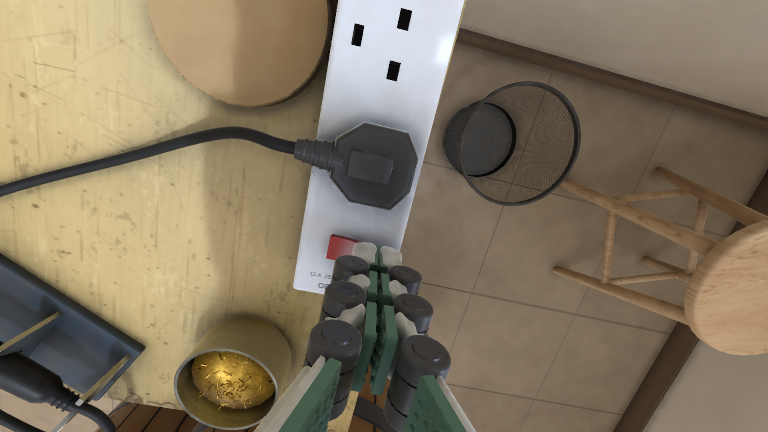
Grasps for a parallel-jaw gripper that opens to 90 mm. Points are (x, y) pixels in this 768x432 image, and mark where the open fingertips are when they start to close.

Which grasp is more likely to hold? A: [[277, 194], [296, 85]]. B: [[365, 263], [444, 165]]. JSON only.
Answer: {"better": "A", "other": "slips"}

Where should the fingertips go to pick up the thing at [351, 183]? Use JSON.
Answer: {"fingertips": [[342, 226], [360, 80]]}

